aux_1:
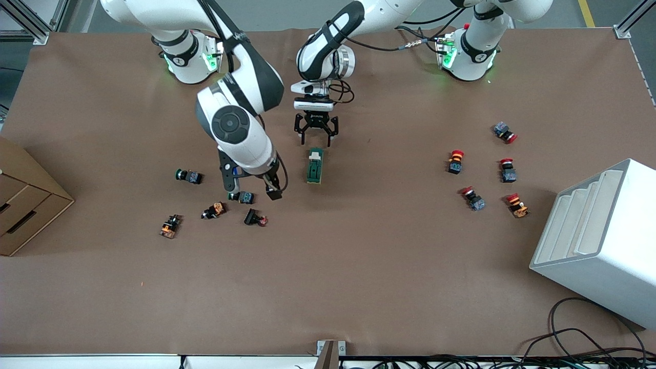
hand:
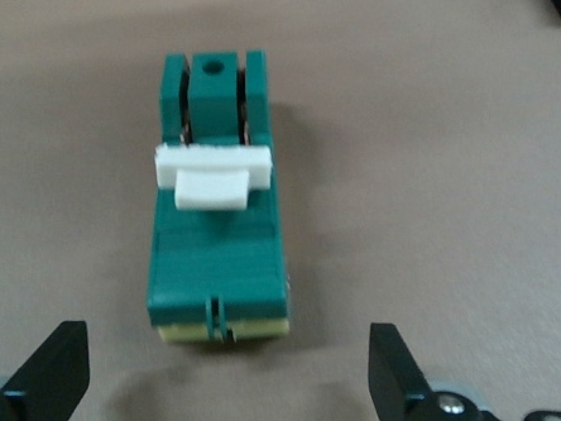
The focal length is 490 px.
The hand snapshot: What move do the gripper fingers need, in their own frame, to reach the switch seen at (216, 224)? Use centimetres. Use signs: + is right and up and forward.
[-0.4, +4.2, +0.4]
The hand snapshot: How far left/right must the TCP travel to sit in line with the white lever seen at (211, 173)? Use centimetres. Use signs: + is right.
-0.5
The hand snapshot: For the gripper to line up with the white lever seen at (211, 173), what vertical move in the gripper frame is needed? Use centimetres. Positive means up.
+6.0
